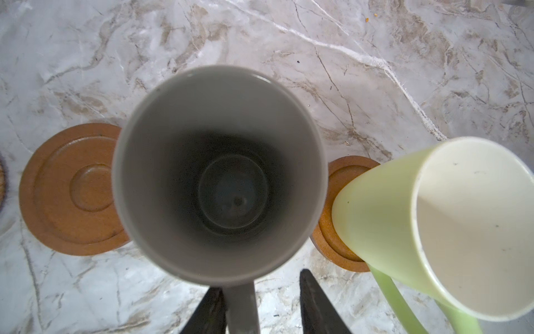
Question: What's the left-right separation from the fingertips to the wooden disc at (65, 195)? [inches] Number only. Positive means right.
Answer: -6.7

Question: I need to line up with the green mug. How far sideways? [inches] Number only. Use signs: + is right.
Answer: 5.2

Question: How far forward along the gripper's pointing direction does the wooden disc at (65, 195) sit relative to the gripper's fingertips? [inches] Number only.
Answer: 3.1

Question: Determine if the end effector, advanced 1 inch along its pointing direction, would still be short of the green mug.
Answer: Yep.

